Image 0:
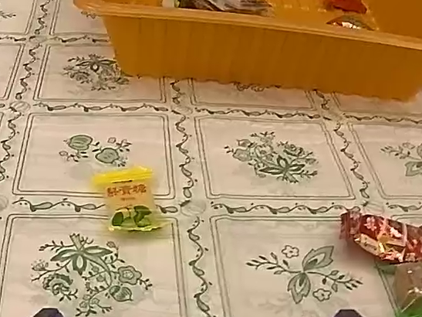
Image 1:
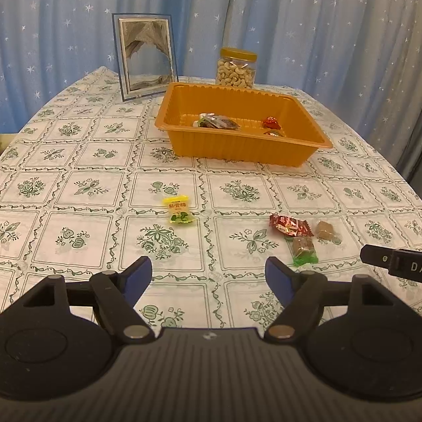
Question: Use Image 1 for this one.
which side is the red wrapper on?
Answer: Right

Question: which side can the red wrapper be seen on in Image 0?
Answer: Right

